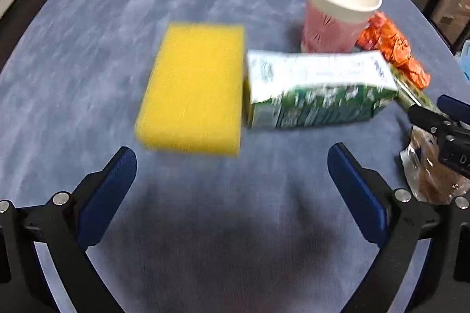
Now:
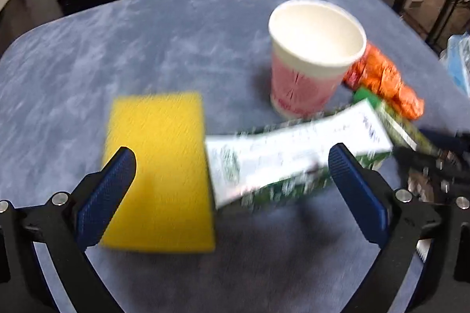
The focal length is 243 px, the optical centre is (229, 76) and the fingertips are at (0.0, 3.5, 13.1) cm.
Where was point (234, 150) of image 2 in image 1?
[271, 61]
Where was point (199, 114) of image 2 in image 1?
[242, 42]
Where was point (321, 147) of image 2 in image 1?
[339, 73]
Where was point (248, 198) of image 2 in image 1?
[277, 99]
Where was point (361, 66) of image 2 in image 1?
[377, 35]
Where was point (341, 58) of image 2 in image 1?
[361, 7]
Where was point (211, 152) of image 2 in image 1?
[251, 60]
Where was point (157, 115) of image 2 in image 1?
[206, 36]
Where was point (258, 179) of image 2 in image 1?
[287, 84]
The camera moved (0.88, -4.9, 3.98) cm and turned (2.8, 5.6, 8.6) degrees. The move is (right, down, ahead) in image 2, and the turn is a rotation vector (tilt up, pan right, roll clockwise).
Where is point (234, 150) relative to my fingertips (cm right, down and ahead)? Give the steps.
Match in image 1: (271, 61)
Lens distortion: small
With the camera's turn undone = (271, 61) rotated by (-2.8, -5.6, -8.6) degrees = (245, 69)
Parallax in y = 69 - 150 = -81 px
Pixels from centre = 69 - 76 = -7 px
Depth = (focal length * move down - pixels from centre * move ahead) / parallax = (243 * (-4.9) - (-7) * 3.98) / (-81) = (-1190.7 - (-27.86)) / (-81) = -1162.84 / (-81) = 14.4 cm
Right of the camera = (x - centre x) * depth / focal length = (234 - 229) * 14.4 / 243 = 0.3 cm
Down from the camera = (y - centre y) * depth / focal length = (150 - 76) * 14.4 / 243 = 4.4 cm
From the fingertips = (right, down, depth) - fingertips = (0.3, 4.4, 14.4) - (0.0, 3.5, 13.1) = (0.3, 0.9, 1.3) cm
Between the fingers? maybe
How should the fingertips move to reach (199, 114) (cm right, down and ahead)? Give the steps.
Match in image 1: (242, 42)
Lens distortion: small
With the camera's turn undone = (242, 42) rotated by (-2.8, -5.6, -8.6) degrees = (214, 54)
Parallax in y = 54 - 114 = -60 px
Pixels from centre = 54 - 76 = -22 px
Depth = (focal length * move down - pixels from centre * move ahead) / parallax = (243 * (-4.9) - (-22) * 3.98) / (-60) = (-1190.7 - (-87.56)) / (-60) = -1103.14 / (-60) = 18.4 cm
Right of the camera = (x - centre x) * depth / focal length = (199 - 229) * 18.4 / 243 = -2.3 cm
Down from the camera = (y - centre y) * depth / focal length = (114 - 76) * 18.4 / 243 = 2.9 cm
From the fingertips = (right, down, depth) - fingertips = (-2.3, 2.9, 18.4) - (0.0, 3.5, 13.1) = (-2.3, -0.6, 5.3) cm
Between the fingers? no
